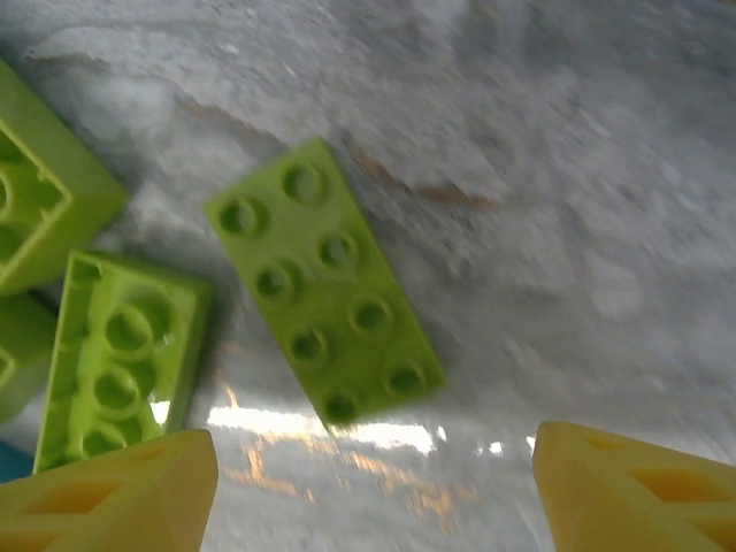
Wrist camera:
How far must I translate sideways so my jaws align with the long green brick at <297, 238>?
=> Left 1.7 centimetres.
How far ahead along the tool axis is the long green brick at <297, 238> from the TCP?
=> 2.5 centimetres.
